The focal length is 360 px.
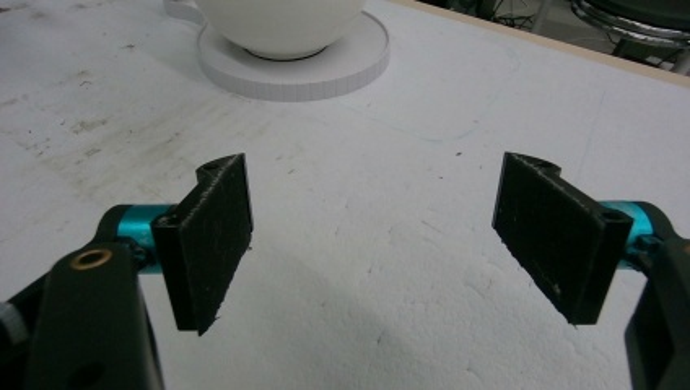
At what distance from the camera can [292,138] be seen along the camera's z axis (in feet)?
0.77

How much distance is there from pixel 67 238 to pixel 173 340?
86 millimetres

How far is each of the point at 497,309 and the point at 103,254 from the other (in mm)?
153

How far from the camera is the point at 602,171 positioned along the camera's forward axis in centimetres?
22.2

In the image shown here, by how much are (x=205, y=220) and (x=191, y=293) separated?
17 mm

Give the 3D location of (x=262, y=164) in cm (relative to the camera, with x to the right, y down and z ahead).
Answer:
(-5.0, -1.8, 21.7)

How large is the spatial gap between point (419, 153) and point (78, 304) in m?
0.20

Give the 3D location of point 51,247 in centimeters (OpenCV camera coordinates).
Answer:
(-14.6, 2.7, 17.4)

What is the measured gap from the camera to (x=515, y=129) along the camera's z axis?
24.9cm

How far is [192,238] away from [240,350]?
88mm

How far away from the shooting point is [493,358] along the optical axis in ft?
0.48

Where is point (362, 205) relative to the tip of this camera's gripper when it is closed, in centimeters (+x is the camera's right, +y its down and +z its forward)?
(0.1, 0.0, 8.6)

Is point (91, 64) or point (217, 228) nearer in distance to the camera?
point (217, 228)

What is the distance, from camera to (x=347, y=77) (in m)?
0.27

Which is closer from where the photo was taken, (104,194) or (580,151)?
(104,194)

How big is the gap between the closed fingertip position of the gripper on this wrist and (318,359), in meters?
0.07

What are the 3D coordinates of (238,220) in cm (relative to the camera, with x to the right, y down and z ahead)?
(-3.0, 0.7, 10.0)

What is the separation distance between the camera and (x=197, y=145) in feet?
0.75

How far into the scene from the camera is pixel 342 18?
252 millimetres

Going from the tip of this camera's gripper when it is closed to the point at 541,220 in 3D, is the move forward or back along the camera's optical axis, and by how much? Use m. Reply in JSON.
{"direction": "back", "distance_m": 0.022}

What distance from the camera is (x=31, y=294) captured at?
6.5 centimetres

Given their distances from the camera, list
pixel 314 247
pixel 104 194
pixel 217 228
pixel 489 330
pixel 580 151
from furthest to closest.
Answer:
pixel 580 151, pixel 104 194, pixel 314 247, pixel 489 330, pixel 217 228

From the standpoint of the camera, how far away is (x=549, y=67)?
30.9 centimetres

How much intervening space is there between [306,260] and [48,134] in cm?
20.0

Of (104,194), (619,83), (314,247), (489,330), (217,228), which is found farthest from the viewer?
(619,83)

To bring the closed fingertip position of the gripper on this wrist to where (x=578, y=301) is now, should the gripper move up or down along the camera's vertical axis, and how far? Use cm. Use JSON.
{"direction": "down", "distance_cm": 1.8}
